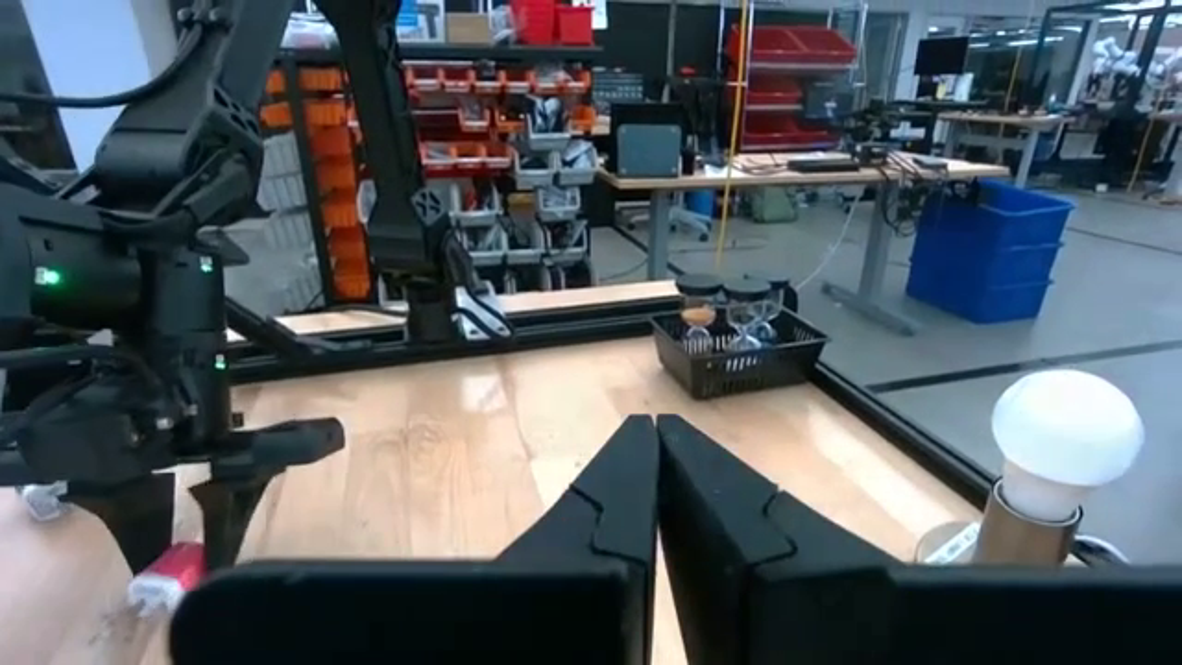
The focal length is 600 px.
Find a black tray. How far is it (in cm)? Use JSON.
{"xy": [715, 372], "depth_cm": 56.6}
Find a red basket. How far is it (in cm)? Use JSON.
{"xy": [577, 36], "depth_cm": 206.9}
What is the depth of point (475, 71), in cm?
206.5
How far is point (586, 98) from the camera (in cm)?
217.4
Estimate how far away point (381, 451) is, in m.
0.501
